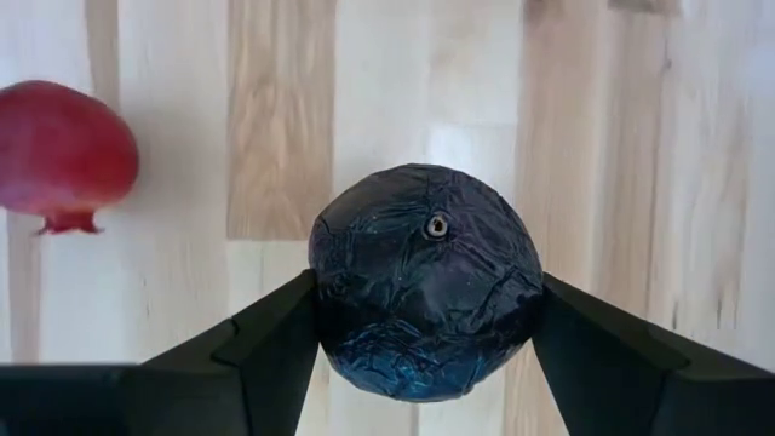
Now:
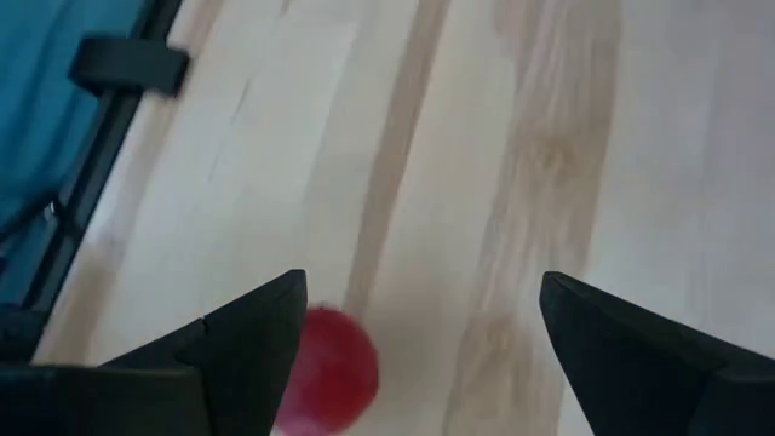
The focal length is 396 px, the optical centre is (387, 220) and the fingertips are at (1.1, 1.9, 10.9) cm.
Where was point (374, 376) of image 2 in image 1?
[132, 151]
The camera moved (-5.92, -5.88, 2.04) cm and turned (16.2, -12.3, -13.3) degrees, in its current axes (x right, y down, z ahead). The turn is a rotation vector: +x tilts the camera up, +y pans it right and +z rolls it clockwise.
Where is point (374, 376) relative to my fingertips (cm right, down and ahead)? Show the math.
Same point in image 1: (132, 151)
Lens distortion: small
Without the rotation = (132, 151) rotated by (-16.2, 12.3, 13.3) degrees = (250, 224)
Disparity in y = 224 − 376 = -152 px
Pixels from centre = 224 − 220 = 4 px
Depth = (focal length × move down − pixels from centre × move ahead) / disparity = (396 × (-5.88) − 4 × 2.04) / (-152) = (-2328.48 − 8.16) / (-152) = -2336.64 / (-152) = 15.4 cm
Right of the camera = (x − centre x) × depth / focal length = (374 − 387) × 15.4 / 396 = -0.5 cm
Down from the camera = (y − centre y) × depth / focal length = (376 − 220) × 15.4 / 396 = 6.1 cm
From the fingertips = (right, down, depth) − fingertips = (-0.5, 6.1, 15.4) − (1.1, 1.9, 10.9) = (-1.6, 4.2, 4.5) cm
Would closing now pinch that exact spot? no
